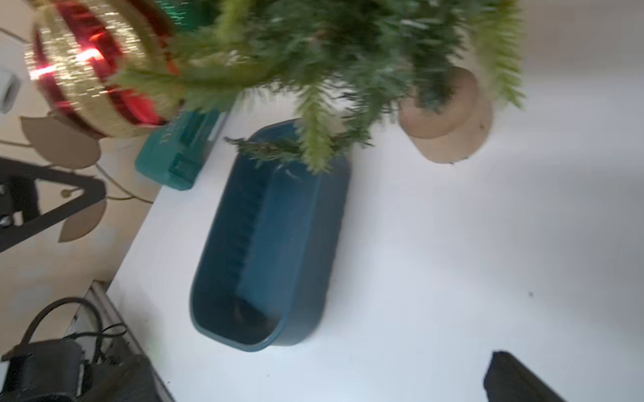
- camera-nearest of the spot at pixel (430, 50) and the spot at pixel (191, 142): the spot at pixel (430, 50)
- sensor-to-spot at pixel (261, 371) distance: 0.382 m
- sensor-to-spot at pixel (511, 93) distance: 0.149 m
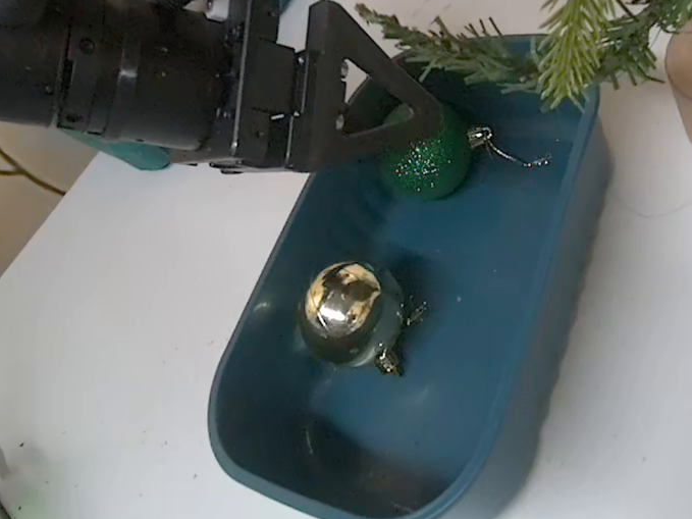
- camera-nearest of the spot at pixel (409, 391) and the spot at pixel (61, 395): the spot at pixel (409, 391)
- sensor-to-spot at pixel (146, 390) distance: 0.514 m
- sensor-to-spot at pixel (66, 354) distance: 0.595 m
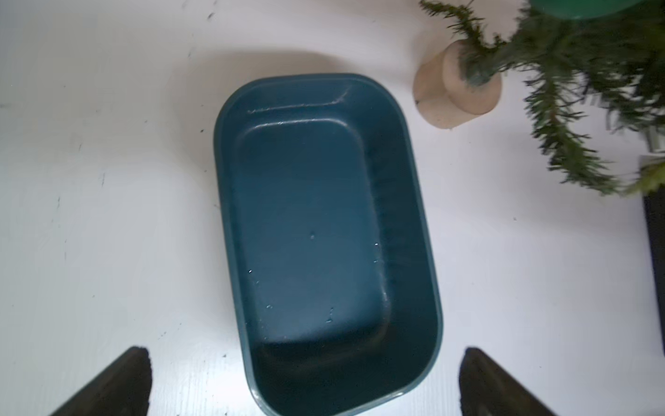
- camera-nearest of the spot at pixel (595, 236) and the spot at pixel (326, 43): the spot at pixel (326, 43)
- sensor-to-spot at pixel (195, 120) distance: 0.273 m
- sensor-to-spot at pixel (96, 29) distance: 0.248 m
